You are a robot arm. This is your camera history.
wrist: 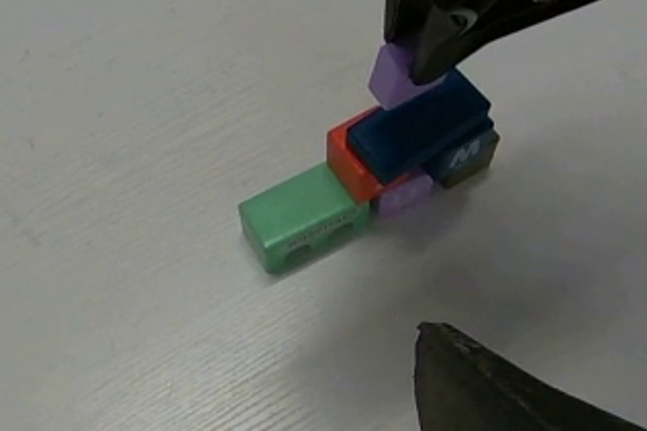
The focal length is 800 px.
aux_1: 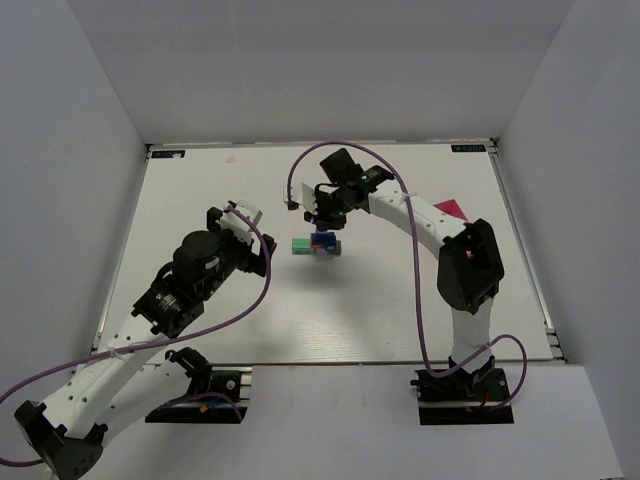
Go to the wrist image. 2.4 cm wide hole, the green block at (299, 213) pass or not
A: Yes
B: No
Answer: B
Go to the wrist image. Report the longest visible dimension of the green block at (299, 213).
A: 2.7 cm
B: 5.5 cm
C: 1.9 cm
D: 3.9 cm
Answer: B
